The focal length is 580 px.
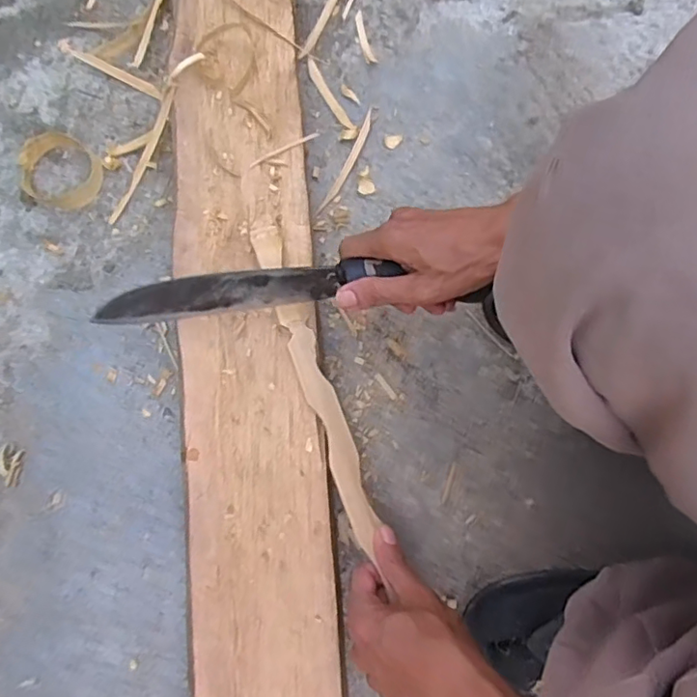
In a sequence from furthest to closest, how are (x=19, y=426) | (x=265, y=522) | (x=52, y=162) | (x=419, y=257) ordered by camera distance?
(x=52, y=162) > (x=19, y=426) > (x=265, y=522) > (x=419, y=257)

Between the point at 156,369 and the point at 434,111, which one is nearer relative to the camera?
the point at 156,369

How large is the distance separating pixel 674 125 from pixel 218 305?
356 mm

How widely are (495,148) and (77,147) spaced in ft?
1.351

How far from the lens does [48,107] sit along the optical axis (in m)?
0.577

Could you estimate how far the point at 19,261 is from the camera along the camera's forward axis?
0.547 metres

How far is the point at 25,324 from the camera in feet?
1.762

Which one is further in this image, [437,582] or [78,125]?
[78,125]

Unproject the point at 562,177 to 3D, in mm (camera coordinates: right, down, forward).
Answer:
(58, -47, 158)

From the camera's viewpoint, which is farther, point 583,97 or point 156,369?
point 583,97

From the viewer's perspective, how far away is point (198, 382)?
47.9cm

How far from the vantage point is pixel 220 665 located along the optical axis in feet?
1.435

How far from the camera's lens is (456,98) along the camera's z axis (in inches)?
23.30

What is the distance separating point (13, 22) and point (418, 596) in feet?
2.220

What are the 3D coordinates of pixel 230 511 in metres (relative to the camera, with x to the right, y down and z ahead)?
(-0.095, 0.131, 0.462)

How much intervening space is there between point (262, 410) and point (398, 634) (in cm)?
19.7

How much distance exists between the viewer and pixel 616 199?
0.455ft

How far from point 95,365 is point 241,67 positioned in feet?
1.012

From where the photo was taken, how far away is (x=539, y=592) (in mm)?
479

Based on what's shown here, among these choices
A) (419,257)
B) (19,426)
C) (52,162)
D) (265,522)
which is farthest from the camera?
(52,162)

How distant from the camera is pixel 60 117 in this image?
575 millimetres

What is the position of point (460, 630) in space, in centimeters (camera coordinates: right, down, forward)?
(7.3, 18.6, 38.1)

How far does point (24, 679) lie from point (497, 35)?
75.2cm
